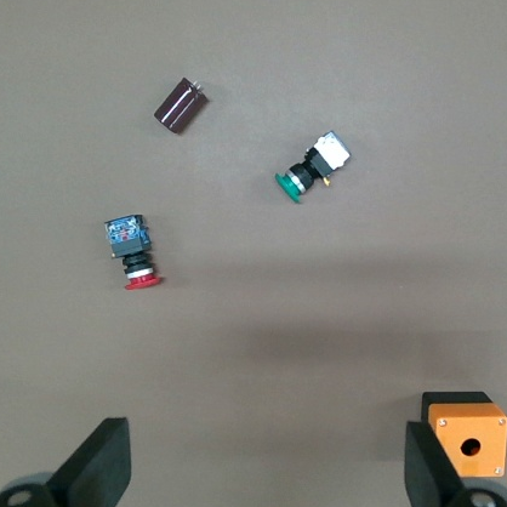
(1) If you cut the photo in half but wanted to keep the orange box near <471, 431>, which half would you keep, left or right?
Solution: right
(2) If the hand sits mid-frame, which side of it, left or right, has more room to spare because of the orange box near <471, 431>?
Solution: left
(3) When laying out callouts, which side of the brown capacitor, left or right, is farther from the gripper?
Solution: left
